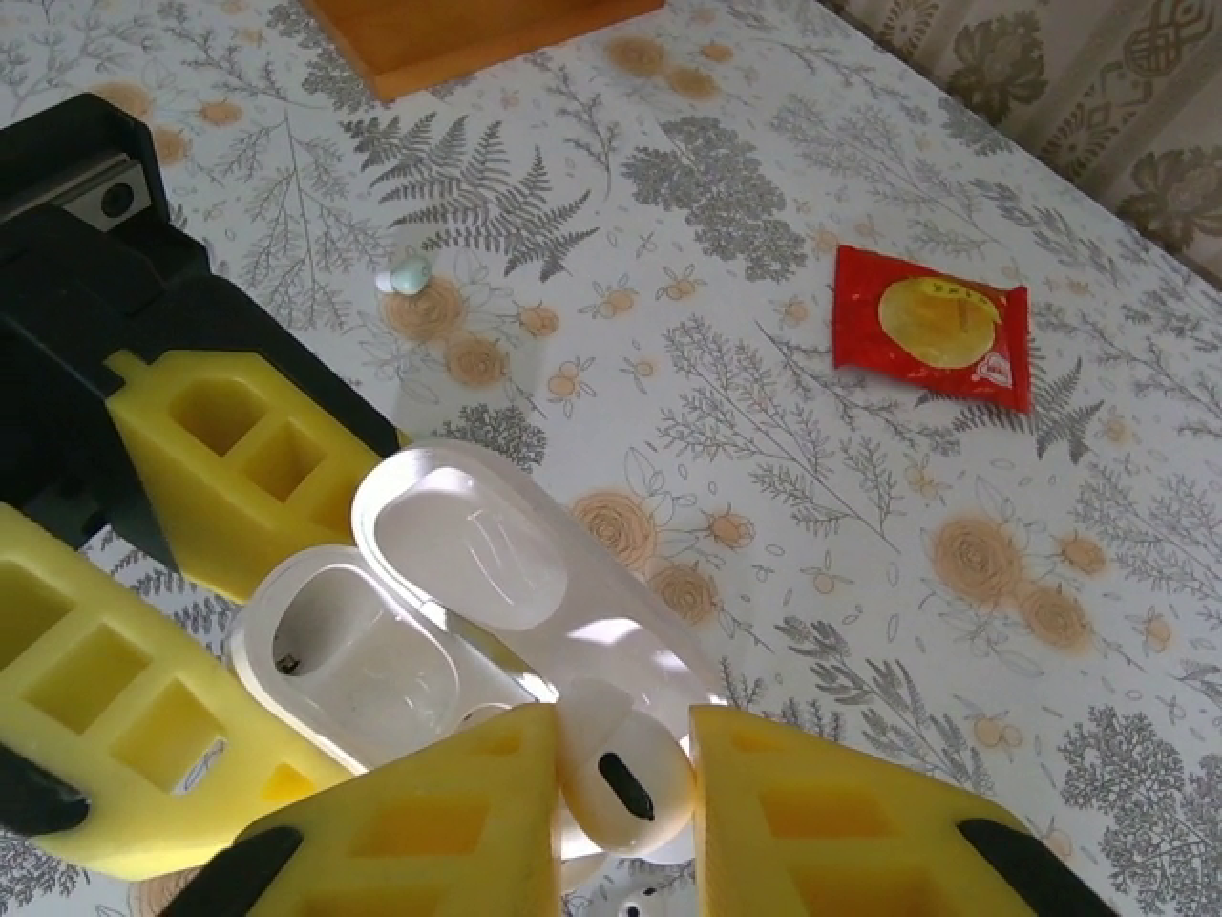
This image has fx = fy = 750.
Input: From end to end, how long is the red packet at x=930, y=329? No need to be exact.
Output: ~105 mm
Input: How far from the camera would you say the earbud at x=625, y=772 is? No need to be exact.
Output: ~84 mm
